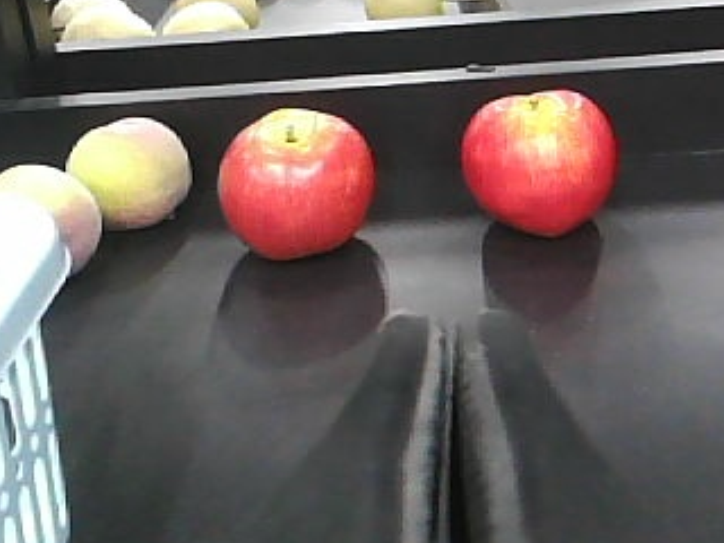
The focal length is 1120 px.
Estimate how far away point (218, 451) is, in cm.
54.4
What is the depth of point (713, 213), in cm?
72.8
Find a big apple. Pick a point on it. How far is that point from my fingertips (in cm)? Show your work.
Where the fingertips would meet: pixel (449, 398), depth ≈ 12.0 cm
Big apple: pixel (299, 175), depth ≈ 67.2 cm
Forward = object depth - fingertip depth = 67.2 - 12.0 = 55.2 cm
Right of the fingertips ≈ -9.0 cm
Down from the fingertips ≈ 0.3 cm
Straight-line distance = sqrt(forward^2 + right^2 + down^2) = sqrt(55.2^2 + (-9.0)^2 + 0.3^2) = 55.9 cm
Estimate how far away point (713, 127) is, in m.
0.81
